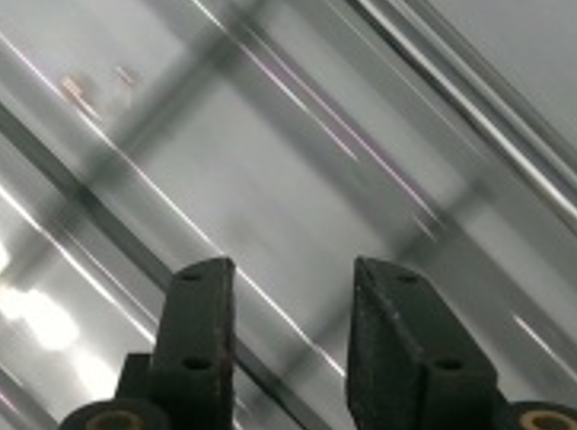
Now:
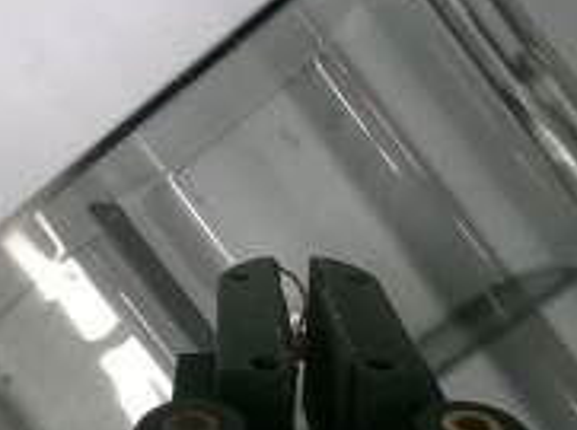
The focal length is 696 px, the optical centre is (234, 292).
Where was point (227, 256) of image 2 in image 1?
[16, 54]
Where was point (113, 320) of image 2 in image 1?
out of view
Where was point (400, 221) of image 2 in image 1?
out of view
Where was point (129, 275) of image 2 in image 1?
out of view
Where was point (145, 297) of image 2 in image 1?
out of view
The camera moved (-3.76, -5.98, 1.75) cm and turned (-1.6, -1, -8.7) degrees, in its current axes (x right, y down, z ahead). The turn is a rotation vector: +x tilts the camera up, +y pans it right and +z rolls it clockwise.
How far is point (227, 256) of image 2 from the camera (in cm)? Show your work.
In image 1: (16, 54)
Lens distortion: small
Corrected for the turn = (16, 54) rotated by (1.6, 1, 8.7) degrees = (67, 4)
Disparity in y = 4 − 256 = -252 px
Pixels from centre = 4 − 292 = -288 px
Depth = (focal length × move down − pixels from centre × move ahead) / disparity = (696 × (-5.98) − (-288) × 1.75) / (-252) = (-4162.08 − (-504)) / (-252) = -3658.08 / (-252) = 14.5 cm
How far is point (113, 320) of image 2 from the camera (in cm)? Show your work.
In image 1: out of view, so can't triangulate
Depth ≈ 14.8 cm
